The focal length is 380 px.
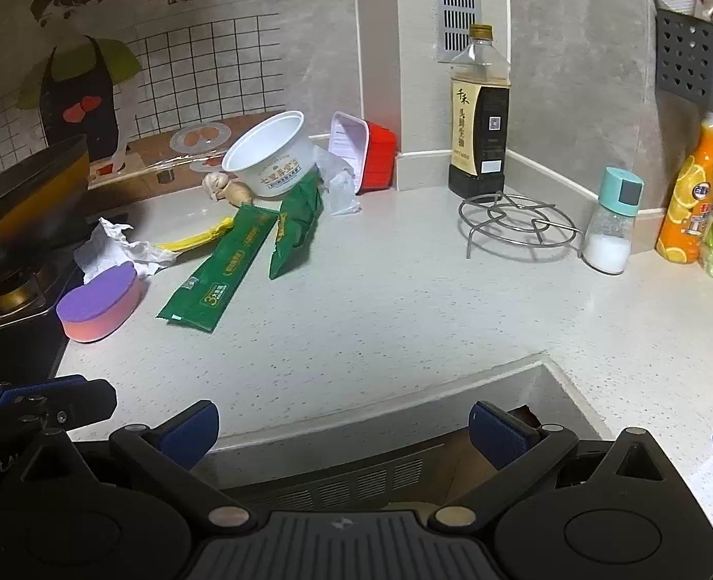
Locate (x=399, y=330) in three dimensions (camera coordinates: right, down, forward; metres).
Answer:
(0.036, 0.033, 0.322)

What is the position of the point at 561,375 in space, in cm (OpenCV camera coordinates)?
(16.0, 6.4, 26.3)

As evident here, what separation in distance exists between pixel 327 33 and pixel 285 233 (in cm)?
46.0

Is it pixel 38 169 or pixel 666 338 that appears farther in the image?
pixel 38 169

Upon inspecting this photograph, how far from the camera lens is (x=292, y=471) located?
0.252 metres

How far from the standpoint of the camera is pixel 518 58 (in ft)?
1.617

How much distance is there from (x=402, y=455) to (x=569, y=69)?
52.2 cm

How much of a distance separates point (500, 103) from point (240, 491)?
0.540 m

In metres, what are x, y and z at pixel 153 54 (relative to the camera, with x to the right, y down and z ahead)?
(-0.353, -0.425, 0.519)

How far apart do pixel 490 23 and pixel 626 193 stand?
354 mm

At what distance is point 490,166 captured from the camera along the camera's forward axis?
1.687ft

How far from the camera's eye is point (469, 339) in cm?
30.9

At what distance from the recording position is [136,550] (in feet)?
0.130

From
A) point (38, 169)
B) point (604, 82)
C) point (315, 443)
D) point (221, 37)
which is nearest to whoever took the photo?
point (315, 443)

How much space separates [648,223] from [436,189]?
33.2 centimetres

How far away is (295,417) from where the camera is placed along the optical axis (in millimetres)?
251

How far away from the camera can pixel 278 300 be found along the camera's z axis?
0.363m

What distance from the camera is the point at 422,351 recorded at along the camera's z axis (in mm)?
299

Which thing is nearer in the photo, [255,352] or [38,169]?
[255,352]

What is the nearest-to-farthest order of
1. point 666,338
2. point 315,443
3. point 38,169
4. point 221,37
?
point 315,443
point 666,338
point 38,169
point 221,37

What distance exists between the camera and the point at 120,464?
7.0cm

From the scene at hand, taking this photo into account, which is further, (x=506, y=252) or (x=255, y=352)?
(x=506, y=252)

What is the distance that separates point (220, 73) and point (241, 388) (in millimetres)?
580
